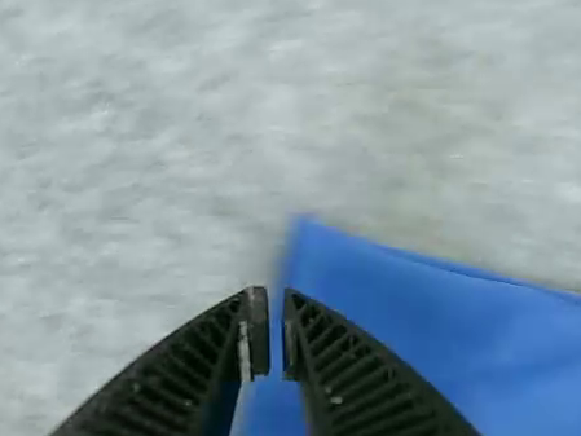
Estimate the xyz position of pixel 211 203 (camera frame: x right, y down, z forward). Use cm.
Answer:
(-2.5, -0.5, 18.6)

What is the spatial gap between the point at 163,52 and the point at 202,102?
0.019 m

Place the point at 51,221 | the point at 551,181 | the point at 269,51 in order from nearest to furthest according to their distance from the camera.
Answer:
1. the point at 51,221
2. the point at 269,51
3. the point at 551,181

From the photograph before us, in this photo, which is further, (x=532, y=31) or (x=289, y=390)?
(x=532, y=31)

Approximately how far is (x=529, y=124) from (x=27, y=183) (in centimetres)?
18.2

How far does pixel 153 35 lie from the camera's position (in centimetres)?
18.3

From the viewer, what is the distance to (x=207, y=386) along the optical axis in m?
0.097

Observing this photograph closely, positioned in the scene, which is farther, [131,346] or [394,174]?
[394,174]

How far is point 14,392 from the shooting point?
162 millimetres

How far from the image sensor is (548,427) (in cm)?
21.3

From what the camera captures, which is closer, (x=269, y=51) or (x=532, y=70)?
(x=269, y=51)

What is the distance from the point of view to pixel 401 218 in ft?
0.693

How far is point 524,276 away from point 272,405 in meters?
0.108

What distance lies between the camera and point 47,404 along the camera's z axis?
165 mm

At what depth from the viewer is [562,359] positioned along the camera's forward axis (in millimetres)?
217

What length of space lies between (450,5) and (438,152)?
58mm

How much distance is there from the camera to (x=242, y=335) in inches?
4.57

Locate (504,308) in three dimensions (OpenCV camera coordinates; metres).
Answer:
(0.076, 0.032, 0.211)

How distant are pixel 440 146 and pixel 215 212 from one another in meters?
0.089

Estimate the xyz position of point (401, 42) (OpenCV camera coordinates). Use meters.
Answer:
(0.041, -0.065, 0.217)

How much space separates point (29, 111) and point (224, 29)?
0.066 m

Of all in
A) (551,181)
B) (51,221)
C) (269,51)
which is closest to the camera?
(51,221)

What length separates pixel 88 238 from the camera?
17.2 centimetres
